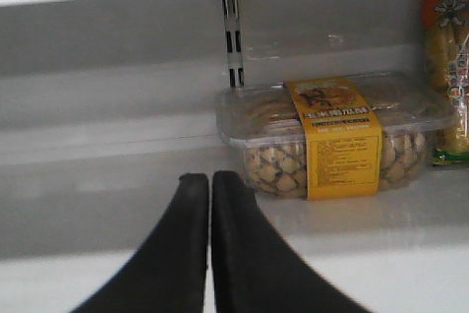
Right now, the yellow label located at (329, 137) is 37.1cm from the gripper tips.
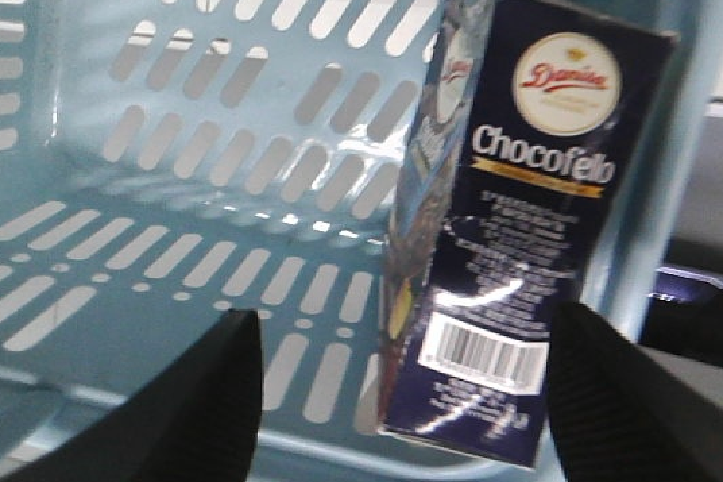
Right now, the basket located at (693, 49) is 10.3cm from the gripper tips.
